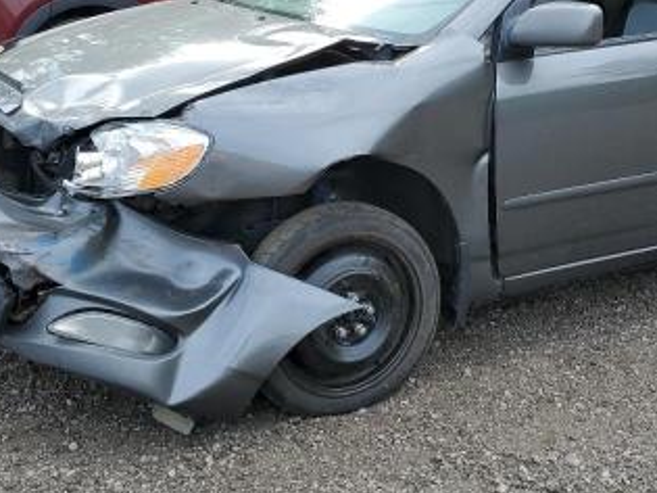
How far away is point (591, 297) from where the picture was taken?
4.73m

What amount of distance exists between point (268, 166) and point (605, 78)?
1329 millimetres

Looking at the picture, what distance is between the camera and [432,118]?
369 cm

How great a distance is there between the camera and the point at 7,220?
3579 mm

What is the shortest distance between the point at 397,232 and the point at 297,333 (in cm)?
51

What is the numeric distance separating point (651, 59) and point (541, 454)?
1507mm

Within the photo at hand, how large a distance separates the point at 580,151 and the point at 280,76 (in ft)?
3.61

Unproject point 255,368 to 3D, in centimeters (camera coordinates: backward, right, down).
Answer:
(-336, -20, 34)

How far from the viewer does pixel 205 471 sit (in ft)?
11.4

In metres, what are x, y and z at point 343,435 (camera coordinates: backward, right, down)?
(-3.63, 0.05, 0.57)

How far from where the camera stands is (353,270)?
363 centimetres

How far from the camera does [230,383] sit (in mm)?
3352

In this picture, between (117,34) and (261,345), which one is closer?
(261,345)

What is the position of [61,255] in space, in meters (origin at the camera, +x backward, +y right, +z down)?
(-3.43, -0.75, 0.02)

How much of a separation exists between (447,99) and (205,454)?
1308 mm

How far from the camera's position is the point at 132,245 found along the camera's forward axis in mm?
3396

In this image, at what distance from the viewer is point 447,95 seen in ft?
12.2

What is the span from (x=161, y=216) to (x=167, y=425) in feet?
2.08

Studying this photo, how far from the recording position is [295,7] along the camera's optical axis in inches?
175

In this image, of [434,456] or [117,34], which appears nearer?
[434,456]
